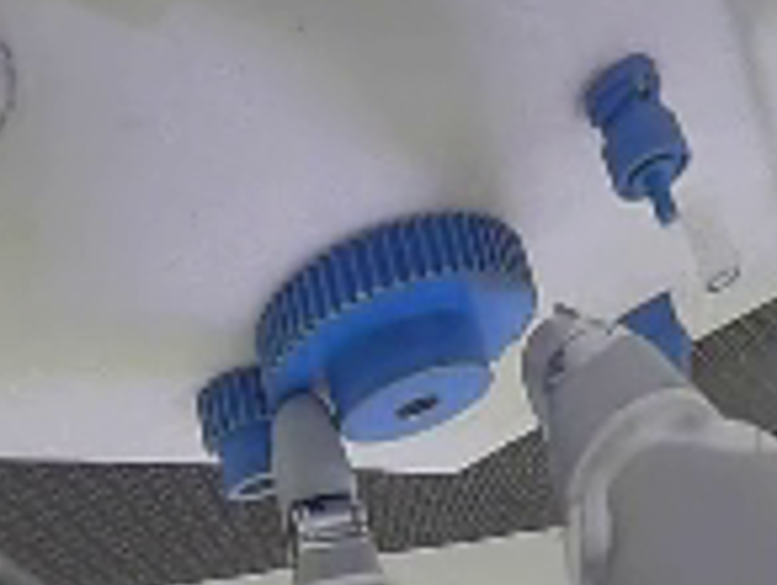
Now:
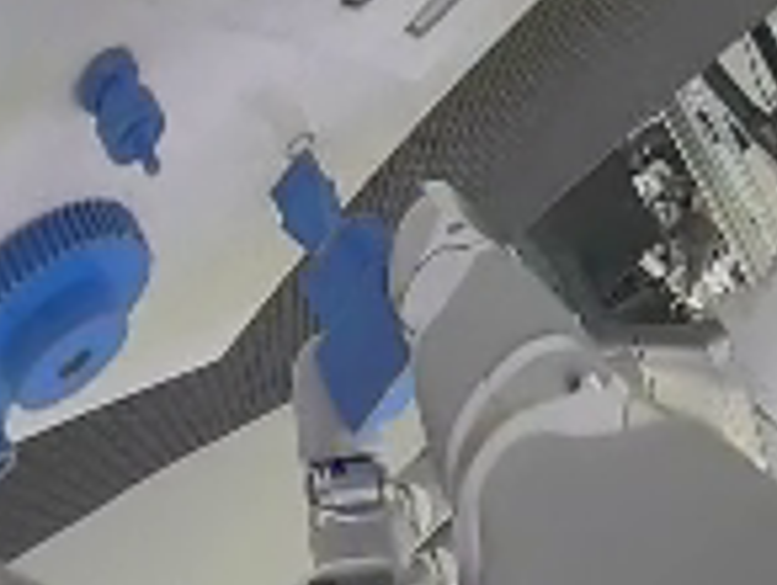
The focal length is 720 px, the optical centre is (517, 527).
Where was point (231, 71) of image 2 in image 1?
[715, 163]
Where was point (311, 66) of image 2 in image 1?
[762, 197]
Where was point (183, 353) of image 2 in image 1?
[437, 459]
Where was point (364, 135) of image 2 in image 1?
[722, 305]
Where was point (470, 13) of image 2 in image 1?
out of view
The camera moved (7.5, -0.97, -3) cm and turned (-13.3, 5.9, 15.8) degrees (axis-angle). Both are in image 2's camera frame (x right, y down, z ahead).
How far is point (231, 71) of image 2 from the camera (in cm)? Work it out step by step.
Same point in image 1: (715, 163)
Lens distortion: too large to triangulate
Depth ≈ 15.4 cm
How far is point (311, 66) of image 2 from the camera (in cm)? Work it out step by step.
Same point in image 1: (762, 197)
Lens distortion: too large to triangulate
Depth ≈ 17.6 cm
